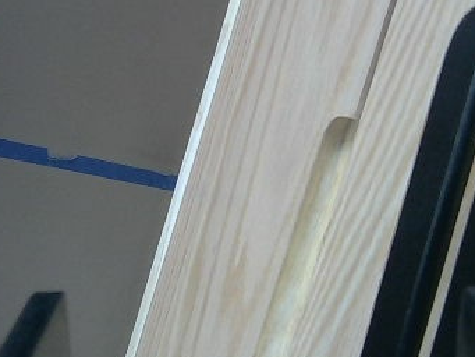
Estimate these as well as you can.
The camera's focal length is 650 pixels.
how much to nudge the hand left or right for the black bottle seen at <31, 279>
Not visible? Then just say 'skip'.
skip

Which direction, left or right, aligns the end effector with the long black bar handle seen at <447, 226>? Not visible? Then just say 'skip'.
From the hand's current position, the long black bar handle seen at <447, 226> is to the right.

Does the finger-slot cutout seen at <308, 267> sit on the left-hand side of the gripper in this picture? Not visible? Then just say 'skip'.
no

